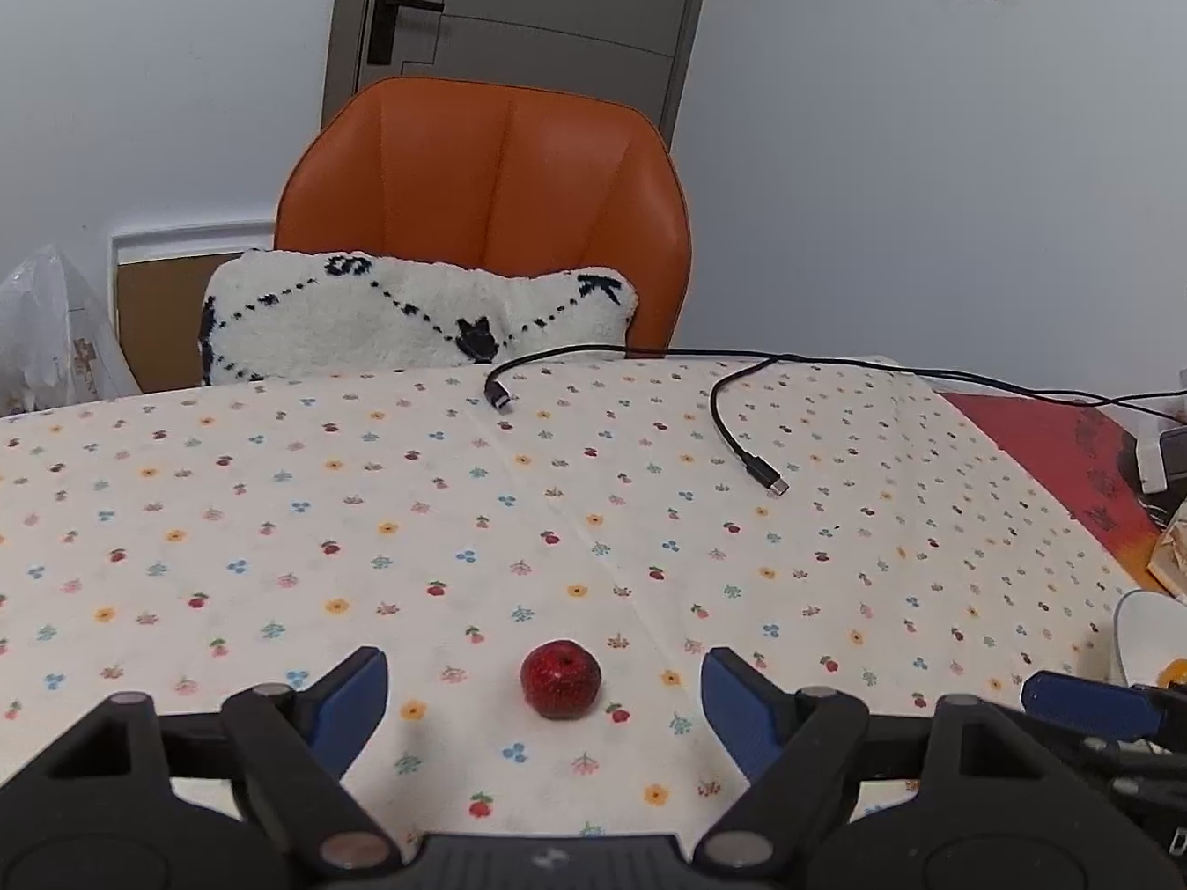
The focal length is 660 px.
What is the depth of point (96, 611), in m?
0.195
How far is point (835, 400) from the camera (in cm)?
44.6
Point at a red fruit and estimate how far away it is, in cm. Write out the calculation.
Location: (561, 680)
Edge pixels: (520, 679), (600, 679)
Apparent span = 600 − 520 = 80 px
True span ≈ 2.5 cm
Distance from the camera = focal length × true span / apparent span = 660 × 2.5 / 80 = 20.6 cm
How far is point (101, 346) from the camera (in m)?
1.140
